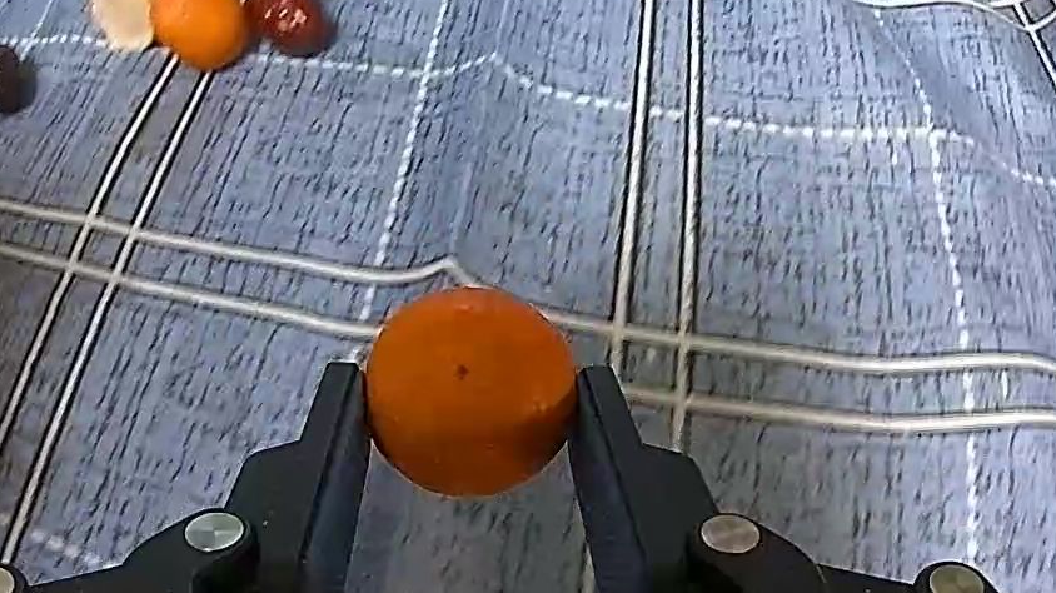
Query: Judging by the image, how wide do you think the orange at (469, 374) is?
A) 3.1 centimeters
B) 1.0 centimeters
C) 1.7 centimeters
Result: A
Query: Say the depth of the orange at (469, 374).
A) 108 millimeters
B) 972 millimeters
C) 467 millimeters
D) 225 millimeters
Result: A
